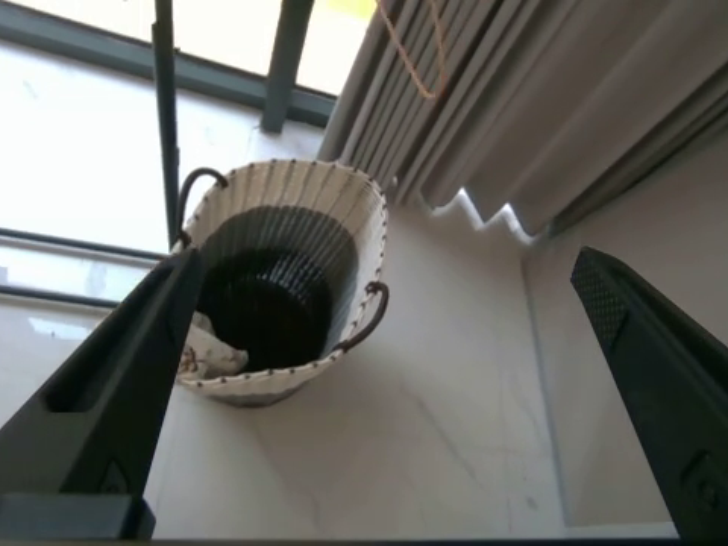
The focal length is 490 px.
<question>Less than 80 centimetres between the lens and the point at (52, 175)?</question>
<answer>No</answer>
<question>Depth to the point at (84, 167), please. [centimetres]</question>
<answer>That's 109.9 centimetres.</answer>
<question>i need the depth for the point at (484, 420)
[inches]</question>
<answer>Close to 48.6 inches.</answer>
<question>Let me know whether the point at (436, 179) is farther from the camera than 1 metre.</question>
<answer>Yes</answer>
